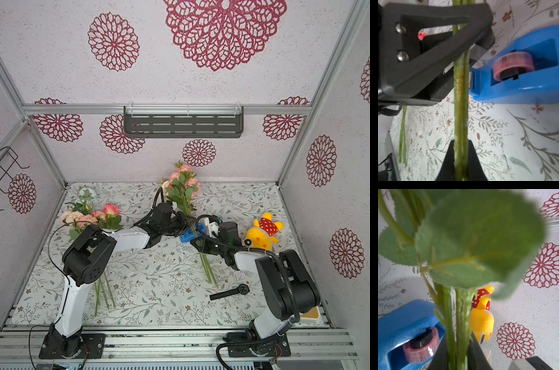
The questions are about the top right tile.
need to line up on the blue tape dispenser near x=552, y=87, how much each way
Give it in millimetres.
right: 68 mm, up: 55 mm
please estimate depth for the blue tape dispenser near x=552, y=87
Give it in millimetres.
~75 mm
